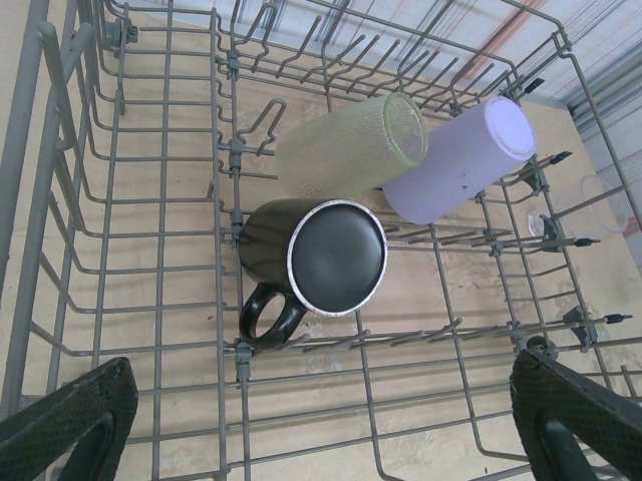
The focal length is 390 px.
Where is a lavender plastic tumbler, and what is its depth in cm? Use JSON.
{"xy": [485, 142], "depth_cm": 31.5}
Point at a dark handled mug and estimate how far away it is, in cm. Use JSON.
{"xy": [313, 251], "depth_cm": 25.7}
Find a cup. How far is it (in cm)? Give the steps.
Pixel: (348, 150)
Edges: (279, 178), (424, 124)
Span in pixels = √((424 − 279)² + (178 − 124)²) = 155 px
True span ≈ 12.9 cm
Depth = focal length × true span ÷ span in pixels = 390 × 12.9 ÷ 155 = 32.5 cm
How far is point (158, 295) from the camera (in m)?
0.292
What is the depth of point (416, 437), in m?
0.373
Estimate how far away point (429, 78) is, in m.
0.596
